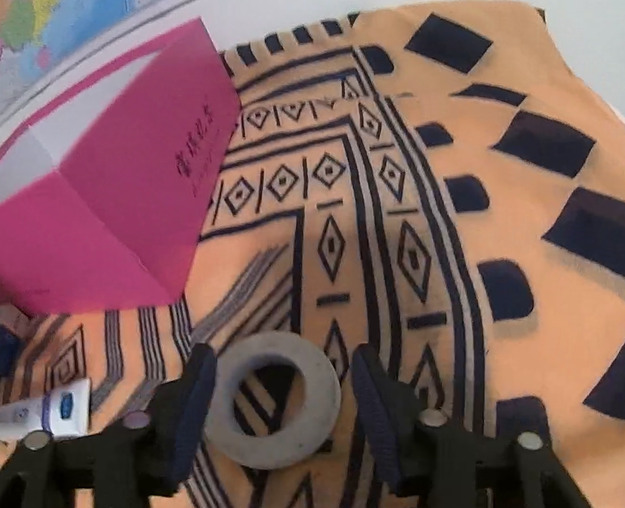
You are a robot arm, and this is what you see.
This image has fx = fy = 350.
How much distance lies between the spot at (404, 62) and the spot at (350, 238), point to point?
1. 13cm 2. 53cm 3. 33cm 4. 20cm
4
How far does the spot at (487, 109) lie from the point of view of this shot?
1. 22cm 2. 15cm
1
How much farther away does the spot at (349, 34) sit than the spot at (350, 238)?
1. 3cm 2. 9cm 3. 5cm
2
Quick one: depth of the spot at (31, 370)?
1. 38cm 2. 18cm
2
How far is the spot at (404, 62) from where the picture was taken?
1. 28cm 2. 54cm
1
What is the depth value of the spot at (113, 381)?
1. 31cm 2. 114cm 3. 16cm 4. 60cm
3
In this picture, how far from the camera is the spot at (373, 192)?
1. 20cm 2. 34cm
1
